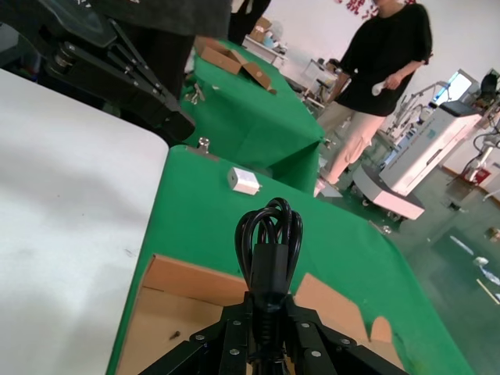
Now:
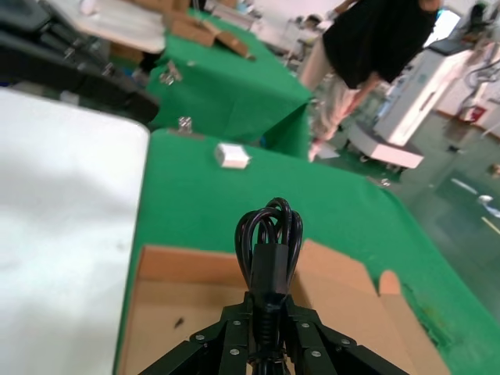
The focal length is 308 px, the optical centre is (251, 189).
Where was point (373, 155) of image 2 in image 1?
[375, 200]
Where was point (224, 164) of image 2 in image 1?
[236, 188]
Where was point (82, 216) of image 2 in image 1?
[97, 217]
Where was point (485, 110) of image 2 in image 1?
[489, 173]
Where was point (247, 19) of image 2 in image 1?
[271, 53]
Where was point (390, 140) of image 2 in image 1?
[393, 188]
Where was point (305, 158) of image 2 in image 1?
[311, 193]
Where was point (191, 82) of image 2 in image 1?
[213, 105]
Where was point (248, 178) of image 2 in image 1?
[256, 205]
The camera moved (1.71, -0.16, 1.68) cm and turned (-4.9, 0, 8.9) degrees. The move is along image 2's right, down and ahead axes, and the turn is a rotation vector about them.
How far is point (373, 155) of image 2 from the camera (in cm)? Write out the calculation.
Same point in image 1: (375, 200)
Lens distortion: small
With the camera's turn undone = (375, 200) rotated by (4.9, 0, -8.9) degrees = (374, 154)
Disparity in x = 374 - 373 = 1 px, too small to triangulate
Depth by eye: about 287.2 cm
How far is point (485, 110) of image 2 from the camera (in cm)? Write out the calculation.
Same point in image 1: (489, 173)
Lens distortion: small
With the camera's turn undone = (489, 173) rotated by (4.9, 0, -8.9) degrees = (485, 109)
Disparity in y = 109 - 110 = -1 px, too small to triangulate
Depth by eye: about 592.4 cm
